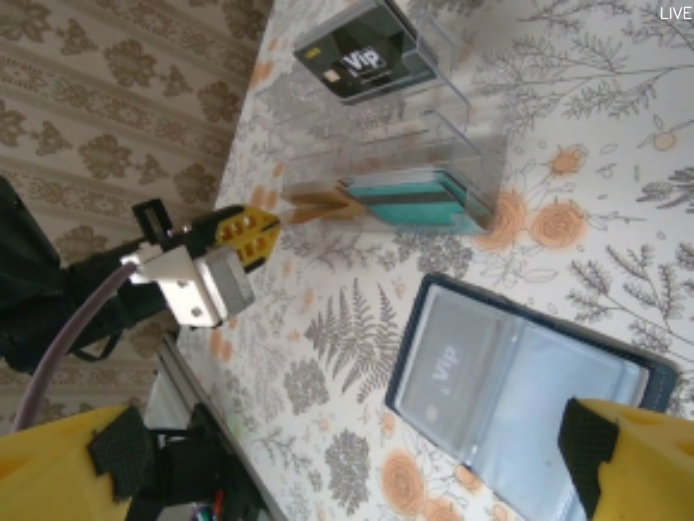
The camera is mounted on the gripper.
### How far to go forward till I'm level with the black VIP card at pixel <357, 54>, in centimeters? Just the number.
21.0

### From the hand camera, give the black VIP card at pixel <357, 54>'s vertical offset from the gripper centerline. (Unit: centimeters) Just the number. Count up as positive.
7.6

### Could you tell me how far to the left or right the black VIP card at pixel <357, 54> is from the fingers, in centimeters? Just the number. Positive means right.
0.5

